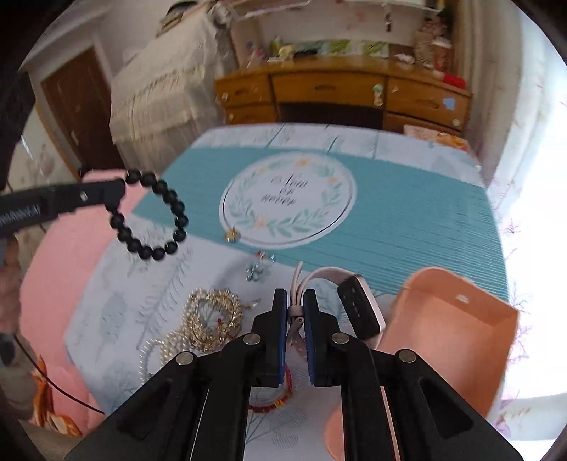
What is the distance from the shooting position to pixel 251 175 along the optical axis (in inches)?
13.89

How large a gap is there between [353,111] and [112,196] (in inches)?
35.83

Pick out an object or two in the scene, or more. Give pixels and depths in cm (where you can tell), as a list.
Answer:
- pink-strapped watch [358, 305]: 11.4 cm
- peach box [471, 340]
- tablecloth [408, 227]: 24.4 cm
- black bead bracelet [151, 220]

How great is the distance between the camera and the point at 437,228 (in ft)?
0.77

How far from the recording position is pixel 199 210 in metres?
0.32

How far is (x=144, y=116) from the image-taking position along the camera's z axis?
106.7 centimetres

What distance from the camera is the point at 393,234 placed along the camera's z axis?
0.24 m

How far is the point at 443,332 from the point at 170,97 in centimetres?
146.1

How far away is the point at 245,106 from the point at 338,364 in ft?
3.80

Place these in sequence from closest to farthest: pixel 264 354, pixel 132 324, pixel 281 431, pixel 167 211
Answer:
pixel 264 354 → pixel 281 431 → pixel 132 324 → pixel 167 211

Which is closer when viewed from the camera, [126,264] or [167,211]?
[126,264]

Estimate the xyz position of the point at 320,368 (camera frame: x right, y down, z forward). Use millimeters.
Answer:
(10, 45, 69)

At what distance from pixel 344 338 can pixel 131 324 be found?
0.29 m

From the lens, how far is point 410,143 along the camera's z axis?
13.73 inches

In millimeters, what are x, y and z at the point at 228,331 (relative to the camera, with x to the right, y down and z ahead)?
(-65, 88, 200)

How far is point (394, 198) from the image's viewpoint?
27.4 cm

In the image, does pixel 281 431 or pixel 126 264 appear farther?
pixel 126 264

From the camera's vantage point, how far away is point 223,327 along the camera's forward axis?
0.668ft
